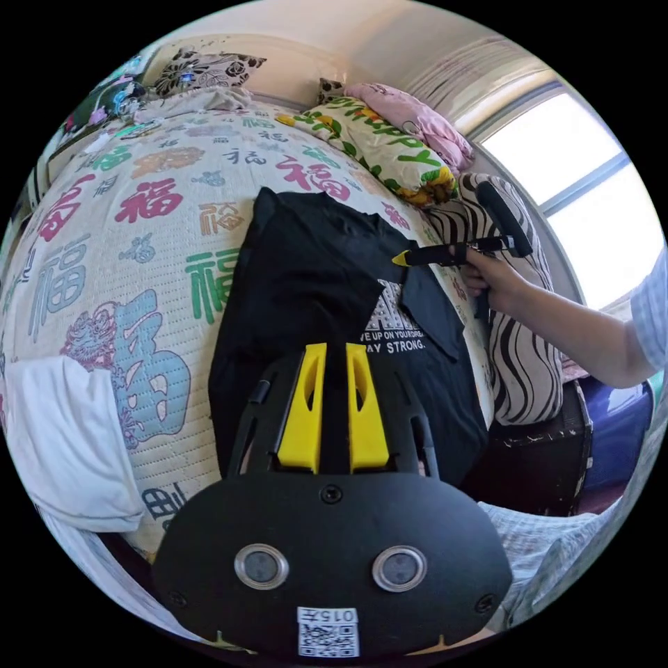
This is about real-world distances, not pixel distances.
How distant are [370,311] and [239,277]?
21.0cm

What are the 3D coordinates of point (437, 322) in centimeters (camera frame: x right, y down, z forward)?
(24.9, -4.5, 45.0)

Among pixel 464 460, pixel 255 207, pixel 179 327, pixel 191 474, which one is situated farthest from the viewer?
pixel 464 460

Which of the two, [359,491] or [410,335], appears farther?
[410,335]

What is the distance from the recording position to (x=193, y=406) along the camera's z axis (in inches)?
6.63

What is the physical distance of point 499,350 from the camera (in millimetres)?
573

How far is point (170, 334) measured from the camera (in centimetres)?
17.8

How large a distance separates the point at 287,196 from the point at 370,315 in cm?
30.3

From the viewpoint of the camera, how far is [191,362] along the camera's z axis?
0.182 m

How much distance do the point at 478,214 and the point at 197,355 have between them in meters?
1.002

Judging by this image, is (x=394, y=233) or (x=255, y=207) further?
(x=394, y=233)

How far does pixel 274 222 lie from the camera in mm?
284

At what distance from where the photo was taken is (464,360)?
0.474 m

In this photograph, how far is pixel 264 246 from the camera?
26.1cm

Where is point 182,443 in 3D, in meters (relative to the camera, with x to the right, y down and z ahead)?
(-0.165, 0.109, 0.148)

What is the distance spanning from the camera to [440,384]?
0.390 m

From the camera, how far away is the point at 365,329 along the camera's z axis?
0.321m

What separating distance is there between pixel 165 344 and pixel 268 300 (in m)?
0.143

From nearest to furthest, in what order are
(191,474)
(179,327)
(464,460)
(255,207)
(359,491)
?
(359,491) < (191,474) < (179,327) < (255,207) < (464,460)

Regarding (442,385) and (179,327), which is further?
(442,385)

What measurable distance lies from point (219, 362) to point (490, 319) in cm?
86.3

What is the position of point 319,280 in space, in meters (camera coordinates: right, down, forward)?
(-0.029, -0.094, 0.295)

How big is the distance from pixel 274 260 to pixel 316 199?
0.237m
